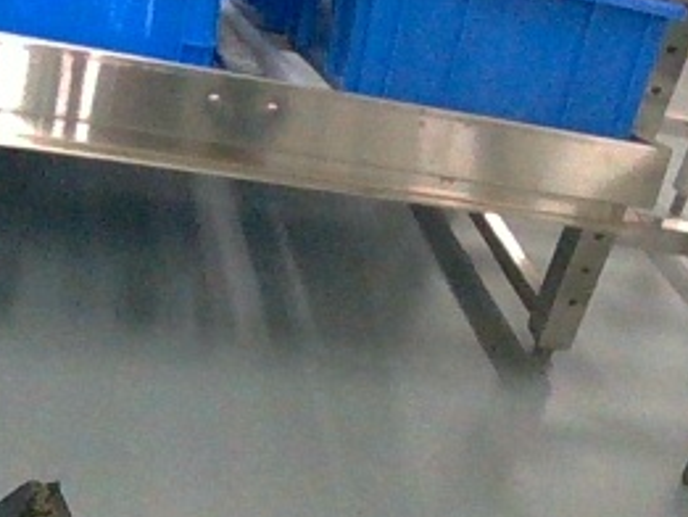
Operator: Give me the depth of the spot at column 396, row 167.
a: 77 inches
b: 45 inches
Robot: b: 45 inches
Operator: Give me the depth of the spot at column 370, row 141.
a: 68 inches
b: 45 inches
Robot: b: 45 inches
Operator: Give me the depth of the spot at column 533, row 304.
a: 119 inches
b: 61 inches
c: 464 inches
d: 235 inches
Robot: b: 61 inches
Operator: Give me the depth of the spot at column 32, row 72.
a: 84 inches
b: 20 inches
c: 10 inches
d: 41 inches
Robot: d: 41 inches
